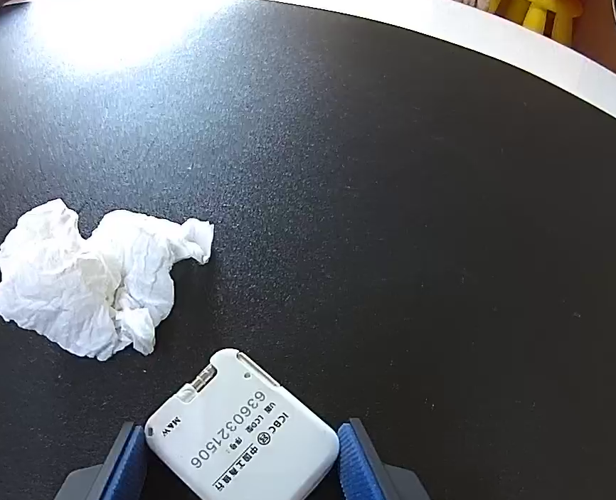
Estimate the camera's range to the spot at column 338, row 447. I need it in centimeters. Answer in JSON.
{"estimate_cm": 11.2}
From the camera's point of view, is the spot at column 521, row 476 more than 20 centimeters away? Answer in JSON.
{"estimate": false}
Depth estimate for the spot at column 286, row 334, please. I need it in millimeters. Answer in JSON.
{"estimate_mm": 139}
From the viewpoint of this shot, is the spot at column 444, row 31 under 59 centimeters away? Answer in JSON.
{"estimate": true}
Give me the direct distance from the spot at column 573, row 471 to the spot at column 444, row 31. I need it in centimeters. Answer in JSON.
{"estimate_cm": 27.5}
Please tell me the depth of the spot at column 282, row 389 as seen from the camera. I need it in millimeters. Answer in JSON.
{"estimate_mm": 120}
